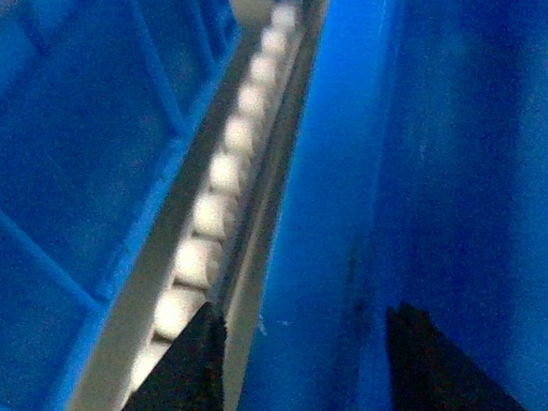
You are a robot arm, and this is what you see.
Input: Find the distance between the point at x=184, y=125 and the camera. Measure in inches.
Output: 14.4 inches
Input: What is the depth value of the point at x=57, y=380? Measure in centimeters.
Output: 26.3 centimeters
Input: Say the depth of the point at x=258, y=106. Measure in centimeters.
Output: 38.6 centimeters
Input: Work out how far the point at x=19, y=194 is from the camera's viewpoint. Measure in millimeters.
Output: 204 millimeters
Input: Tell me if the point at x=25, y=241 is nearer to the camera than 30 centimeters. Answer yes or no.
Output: yes
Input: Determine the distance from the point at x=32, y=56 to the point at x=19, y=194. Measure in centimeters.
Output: 5.6 centimeters
